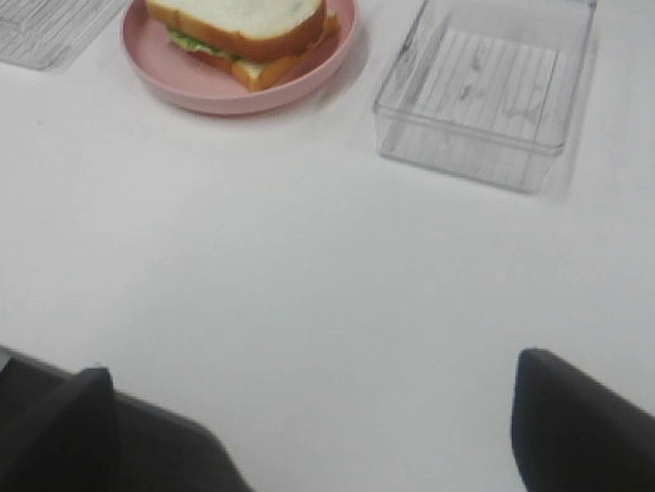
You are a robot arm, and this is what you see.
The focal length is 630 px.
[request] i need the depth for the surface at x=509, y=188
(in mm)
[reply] Around 466 mm.
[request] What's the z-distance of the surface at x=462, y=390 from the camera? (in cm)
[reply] Around 37.3 cm.
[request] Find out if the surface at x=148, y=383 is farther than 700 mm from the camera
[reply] No.
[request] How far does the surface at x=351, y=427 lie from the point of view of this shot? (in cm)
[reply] Around 36.0 cm.
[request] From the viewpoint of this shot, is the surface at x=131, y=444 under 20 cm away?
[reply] No.
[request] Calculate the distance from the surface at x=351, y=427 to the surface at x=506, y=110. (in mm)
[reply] Around 294 mm.
